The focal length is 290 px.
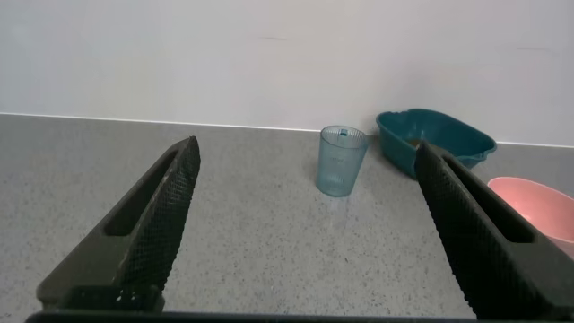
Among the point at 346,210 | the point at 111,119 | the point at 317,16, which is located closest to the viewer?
the point at 346,210

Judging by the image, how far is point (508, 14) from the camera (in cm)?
60.9

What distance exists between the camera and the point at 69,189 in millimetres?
494

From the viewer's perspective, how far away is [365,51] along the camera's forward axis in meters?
0.65

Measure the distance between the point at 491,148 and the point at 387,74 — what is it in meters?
0.27

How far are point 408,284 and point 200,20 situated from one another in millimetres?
620

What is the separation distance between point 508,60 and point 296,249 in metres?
0.66

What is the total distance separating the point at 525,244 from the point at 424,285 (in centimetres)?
37.2

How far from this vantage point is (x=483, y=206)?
0.09 m

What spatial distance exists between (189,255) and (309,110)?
453mm

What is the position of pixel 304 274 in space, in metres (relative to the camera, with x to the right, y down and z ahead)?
(0.031, 0.153, 0.387)

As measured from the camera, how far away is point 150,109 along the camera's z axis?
714mm

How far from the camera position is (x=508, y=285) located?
0.226ft

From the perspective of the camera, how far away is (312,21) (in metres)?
0.61

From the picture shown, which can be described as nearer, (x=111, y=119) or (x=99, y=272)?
(x=99, y=272)

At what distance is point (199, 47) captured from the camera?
0.64 metres

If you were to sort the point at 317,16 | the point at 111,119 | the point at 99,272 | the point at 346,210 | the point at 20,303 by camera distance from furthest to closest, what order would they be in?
the point at 111,119 → the point at 317,16 → the point at 346,210 → the point at 20,303 → the point at 99,272

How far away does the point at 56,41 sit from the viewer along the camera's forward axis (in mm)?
633

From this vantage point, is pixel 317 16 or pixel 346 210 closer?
pixel 346 210

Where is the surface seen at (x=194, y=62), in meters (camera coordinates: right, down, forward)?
(-0.198, -0.223, 0.657)

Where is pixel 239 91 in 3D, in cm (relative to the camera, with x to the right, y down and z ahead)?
(-9.9, -16.6, 69.3)

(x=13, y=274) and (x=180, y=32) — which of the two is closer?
(x=13, y=274)

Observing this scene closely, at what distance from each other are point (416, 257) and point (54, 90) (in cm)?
85.1
